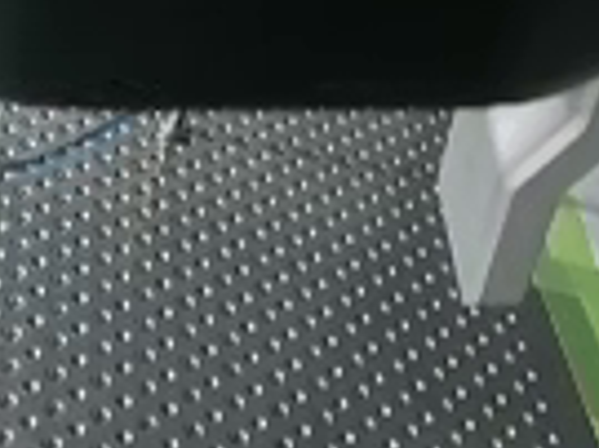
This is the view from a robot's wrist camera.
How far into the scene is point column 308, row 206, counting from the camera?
72.1 centimetres

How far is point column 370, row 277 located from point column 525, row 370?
8.7 centimetres

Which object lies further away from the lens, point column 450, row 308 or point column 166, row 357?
point column 450, row 308

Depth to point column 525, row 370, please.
67.2 centimetres

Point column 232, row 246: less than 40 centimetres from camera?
no

